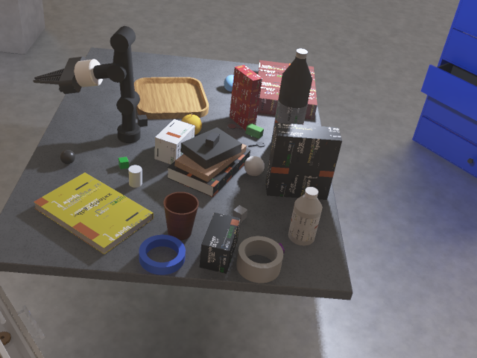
**Is it the case that the box at (302, 159) is closer to the camera than the block at (254, 130)?**
Yes.

**Is it the case that point (215, 139) is closer to the camera than point (457, 242)?**
Yes.

**Is it the case that point (312, 183) is closer to the camera than point (215, 223)?**
No.

**What is the distance between the camera and point (181, 208) in meters?**
1.38

**How far off is point (140, 227) from whoever took this picture in meters?**
1.38

**How far from the camera would you say point (196, 182) is in meters?**
1.51

**Let me check the distance from the block at (254, 130) to the box at (302, 159). (in meters)**
0.32

**Estimate the true distance between point (140, 227) and point (215, 139). (in meters)**
0.32

